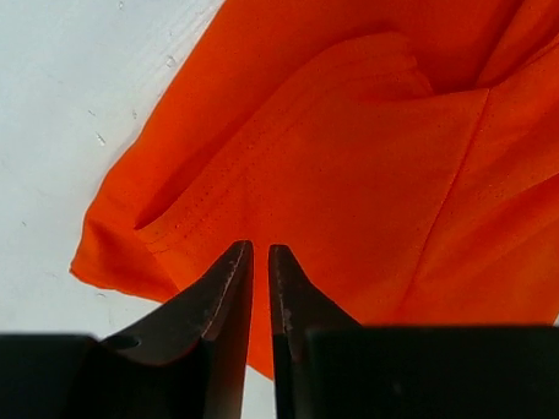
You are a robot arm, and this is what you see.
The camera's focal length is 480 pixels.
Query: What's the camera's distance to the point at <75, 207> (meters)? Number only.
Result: 0.237
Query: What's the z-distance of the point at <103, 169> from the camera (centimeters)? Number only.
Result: 22.6
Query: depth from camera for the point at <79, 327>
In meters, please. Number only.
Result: 0.272
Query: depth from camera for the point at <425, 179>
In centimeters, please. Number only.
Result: 17.4
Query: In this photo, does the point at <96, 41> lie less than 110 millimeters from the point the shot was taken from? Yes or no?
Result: No.
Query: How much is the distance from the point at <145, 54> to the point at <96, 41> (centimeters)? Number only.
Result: 2.2
